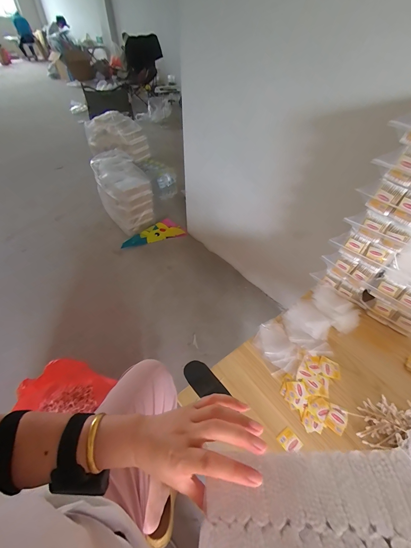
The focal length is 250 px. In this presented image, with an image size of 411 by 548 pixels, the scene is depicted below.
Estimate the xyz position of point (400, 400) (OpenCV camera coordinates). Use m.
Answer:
(0.446, 0.290, 0.580)

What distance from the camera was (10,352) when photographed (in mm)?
1185

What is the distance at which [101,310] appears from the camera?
130.1 centimetres

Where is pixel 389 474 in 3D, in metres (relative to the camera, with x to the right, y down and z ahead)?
(0.158, 0.172, 0.217)

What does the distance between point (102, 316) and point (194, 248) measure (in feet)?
2.396

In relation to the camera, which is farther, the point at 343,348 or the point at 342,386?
the point at 343,348

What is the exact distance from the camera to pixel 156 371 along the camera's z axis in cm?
66.2

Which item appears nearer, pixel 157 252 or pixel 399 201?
pixel 399 201

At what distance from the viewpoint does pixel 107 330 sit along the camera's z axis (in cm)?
128.2

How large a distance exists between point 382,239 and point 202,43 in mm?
1075

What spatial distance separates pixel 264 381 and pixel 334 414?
16.4 cm

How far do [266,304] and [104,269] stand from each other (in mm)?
1024

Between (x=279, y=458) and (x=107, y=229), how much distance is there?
173.3 cm

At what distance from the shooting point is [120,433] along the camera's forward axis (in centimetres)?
31.7

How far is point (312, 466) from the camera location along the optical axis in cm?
24.3

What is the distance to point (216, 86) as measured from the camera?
118.5 centimetres

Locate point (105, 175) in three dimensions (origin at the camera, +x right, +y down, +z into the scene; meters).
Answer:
(-0.640, -0.634, 1.630)

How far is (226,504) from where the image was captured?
0.256m

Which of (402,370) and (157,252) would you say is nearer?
(402,370)

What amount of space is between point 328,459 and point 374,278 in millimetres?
598

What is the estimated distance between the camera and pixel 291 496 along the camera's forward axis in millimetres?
237

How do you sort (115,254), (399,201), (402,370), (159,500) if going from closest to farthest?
(399,201)
(402,370)
(159,500)
(115,254)

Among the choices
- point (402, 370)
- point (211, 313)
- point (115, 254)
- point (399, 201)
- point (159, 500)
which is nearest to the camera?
point (399, 201)
